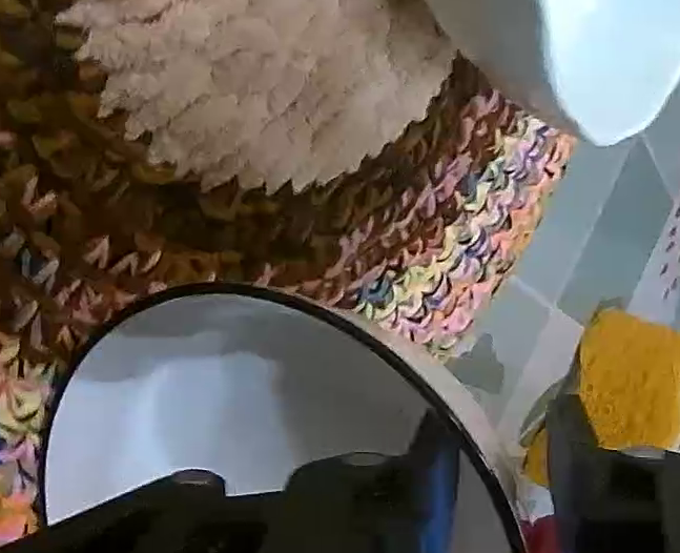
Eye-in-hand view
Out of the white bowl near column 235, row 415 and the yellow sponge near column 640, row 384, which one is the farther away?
the yellow sponge
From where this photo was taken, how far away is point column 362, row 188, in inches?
approx. 8.5 in
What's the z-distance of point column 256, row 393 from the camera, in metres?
approx. 0.179 m
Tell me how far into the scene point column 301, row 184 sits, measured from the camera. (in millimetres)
approx. 196 mm
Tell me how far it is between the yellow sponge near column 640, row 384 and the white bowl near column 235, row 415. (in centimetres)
approx. 26.6 cm
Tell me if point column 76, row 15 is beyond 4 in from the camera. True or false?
true
